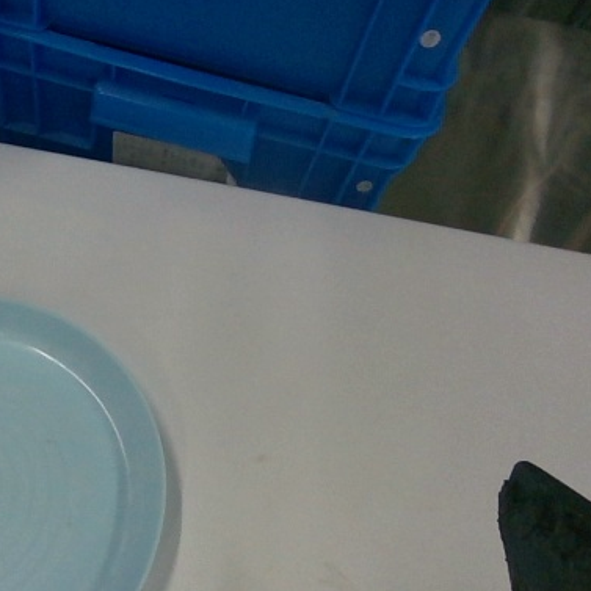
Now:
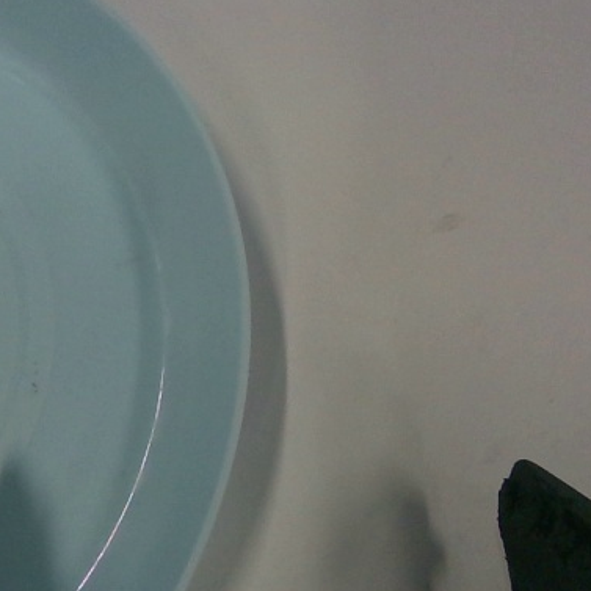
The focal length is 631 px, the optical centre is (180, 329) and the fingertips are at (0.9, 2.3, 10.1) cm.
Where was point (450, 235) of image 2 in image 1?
[260, 464]
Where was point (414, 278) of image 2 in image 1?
[242, 483]
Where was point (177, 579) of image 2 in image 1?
out of view
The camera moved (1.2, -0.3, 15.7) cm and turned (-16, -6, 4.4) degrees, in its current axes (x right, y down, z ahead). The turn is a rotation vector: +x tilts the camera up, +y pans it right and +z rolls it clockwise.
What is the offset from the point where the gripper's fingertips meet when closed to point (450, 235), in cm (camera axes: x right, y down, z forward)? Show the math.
Same point in image 1: (260, 464)
Lens distortion: small
Corrected for the turn = (260, 464) rotated by (16, 6, -4.4) degrees = (330, 278)
Disparity in x = 330 - 450 = -120 px
Pixels from centre = 330 - 180 = 150 px
Depth = (focal length × move right - pixels from centre × move ahead) / disparity = (631 × 1.2 - 150 × 15.7) / (-120) = (757.2 - 2355) / (-120) = -1597.8 / (-120) = 13.3 cm
Right of the camera = (x - centre x) × depth / focal length = (450 - 180) × 13.3 / 631 = 5.7 cm
Down from the camera = (y - centre y) × depth / focal length = (235 - 329) × 13.3 / 631 = -2.0 cm
From the fingertips = (right, down, depth) - fingertips = (5.7, -2.0, 13.3) - (0.9, 2.3, 10.1) = (4.8, -4.3, 3.2) cm
Is that point where the fingertips would close? no
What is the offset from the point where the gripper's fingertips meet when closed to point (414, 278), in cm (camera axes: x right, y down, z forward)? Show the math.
Same point in image 1: (242, 483)
Lens distortion: small
Corrected for the turn = (242, 483) rotated by (16, 6, -4.4) degrees = (312, 297)
Disparity in x = 312 - 414 = -102 px
Pixels from centre = 312 - 180 = 132 px
Depth = (focal length × move right - pixels from centre × move ahead) / disparity = (631 × 1.2 - 132 × 15.7) / (-102) = (757.2 - 2072.4) / (-102) = -1315.2 / (-102) = 12.9 cm
Right of the camera = (x - centre x) × depth / focal length = (414 - 180) × 12.9 / 631 = 4.8 cm
Down from the camera = (y - centre y) × depth / focal length = (278 - 329) × 12.9 / 631 = -1.0 cm
From the fingertips = (right, down, depth) - fingertips = (4.8, -1.0, 12.9) - (0.9, 2.3, 10.1) = (3.9, -3.3, 2.8) cm
Is that point where the fingertips would close? no
